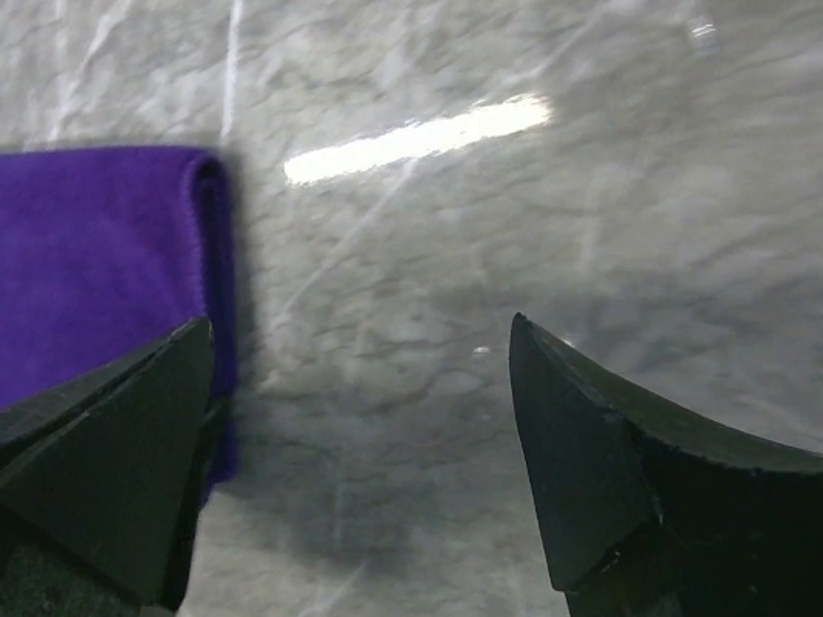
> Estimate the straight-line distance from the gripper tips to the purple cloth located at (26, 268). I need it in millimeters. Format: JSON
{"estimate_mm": 218}
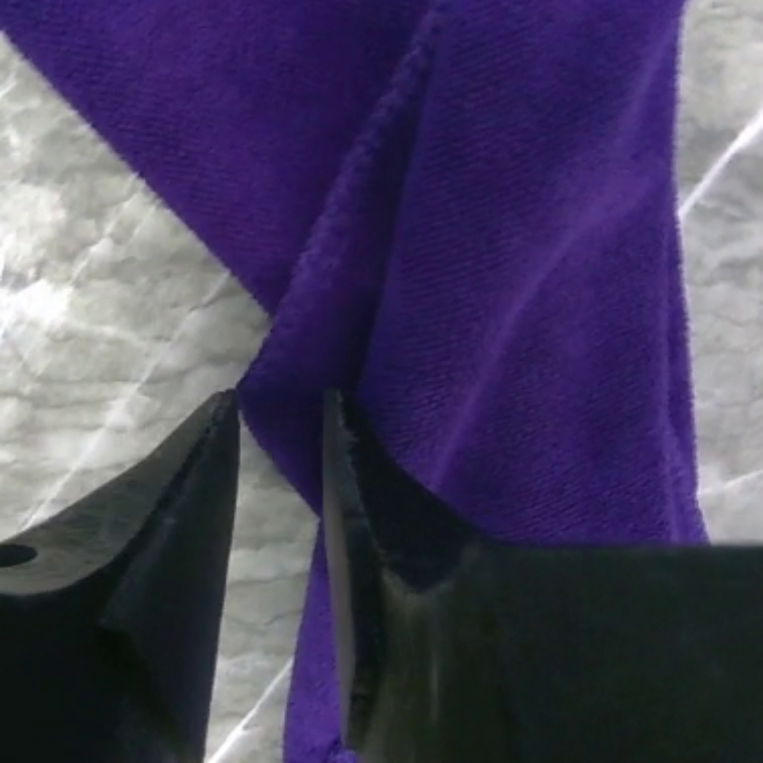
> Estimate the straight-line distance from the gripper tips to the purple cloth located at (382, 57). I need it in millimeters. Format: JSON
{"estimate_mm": 68}
